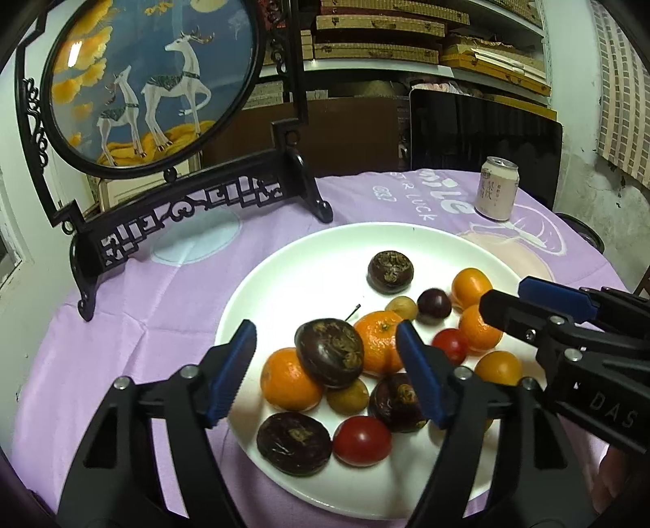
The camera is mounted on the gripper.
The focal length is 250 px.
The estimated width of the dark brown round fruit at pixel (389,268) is 4.2 centimetres.
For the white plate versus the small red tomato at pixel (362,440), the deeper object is the white plate.
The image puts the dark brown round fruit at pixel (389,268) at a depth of 21.1 centimetres.
